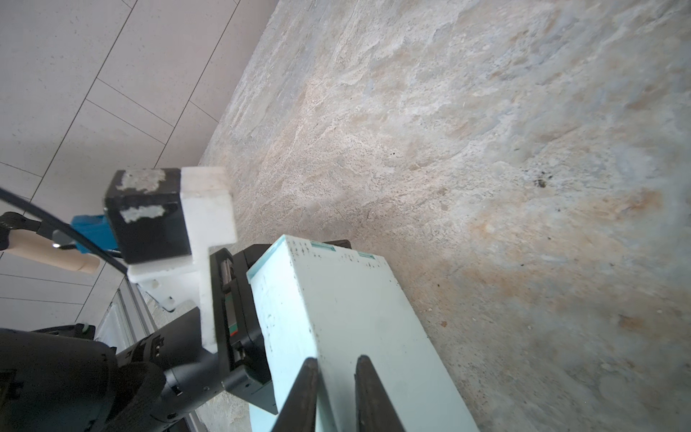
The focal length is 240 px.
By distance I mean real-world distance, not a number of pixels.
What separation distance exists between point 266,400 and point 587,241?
20.4cm

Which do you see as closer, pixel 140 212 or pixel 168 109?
pixel 140 212

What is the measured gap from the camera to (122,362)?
0.487 feet

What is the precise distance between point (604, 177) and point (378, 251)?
0.146 m

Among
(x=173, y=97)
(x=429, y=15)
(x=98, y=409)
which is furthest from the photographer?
(x=173, y=97)

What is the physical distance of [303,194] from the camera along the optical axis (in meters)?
0.286

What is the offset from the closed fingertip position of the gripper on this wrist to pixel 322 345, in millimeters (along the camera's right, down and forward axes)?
(-3, -7, 7)

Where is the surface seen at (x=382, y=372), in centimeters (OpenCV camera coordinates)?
(2.4, 6.2, 11.6)

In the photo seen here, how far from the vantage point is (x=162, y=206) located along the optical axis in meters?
0.095

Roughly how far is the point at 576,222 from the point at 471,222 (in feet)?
0.181

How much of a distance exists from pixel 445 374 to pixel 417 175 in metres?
0.142

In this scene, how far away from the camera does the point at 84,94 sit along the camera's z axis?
399 mm

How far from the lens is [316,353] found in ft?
0.321

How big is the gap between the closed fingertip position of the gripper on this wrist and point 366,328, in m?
0.038

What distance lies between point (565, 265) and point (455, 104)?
143 millimetres

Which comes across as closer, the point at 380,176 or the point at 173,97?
the point at 380,176

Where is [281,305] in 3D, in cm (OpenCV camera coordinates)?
(-2.5, 3.3, 11.9)

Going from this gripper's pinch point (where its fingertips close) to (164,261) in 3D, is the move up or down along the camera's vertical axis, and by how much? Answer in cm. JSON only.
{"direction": "up", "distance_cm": 3.8}

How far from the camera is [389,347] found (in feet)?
0.431

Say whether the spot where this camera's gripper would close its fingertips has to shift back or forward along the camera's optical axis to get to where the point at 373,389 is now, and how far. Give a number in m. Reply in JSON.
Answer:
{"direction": "back", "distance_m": 0.019}

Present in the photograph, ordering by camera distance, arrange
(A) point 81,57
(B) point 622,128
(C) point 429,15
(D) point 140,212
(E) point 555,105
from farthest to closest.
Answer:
(A) point 81,57 > (C) point 429,15 > (E) point 555,105 > (B) point 622,128 > (D) point 140,212

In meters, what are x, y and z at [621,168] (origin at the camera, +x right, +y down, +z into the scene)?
(0.168, -0.035, 0.142)

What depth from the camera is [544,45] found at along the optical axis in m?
0.185

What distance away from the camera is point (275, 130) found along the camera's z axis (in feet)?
1.183

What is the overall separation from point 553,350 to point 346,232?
160 millimetres

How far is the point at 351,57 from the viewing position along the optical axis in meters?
0.311

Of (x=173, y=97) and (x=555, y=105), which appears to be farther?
(x=173, y=97)
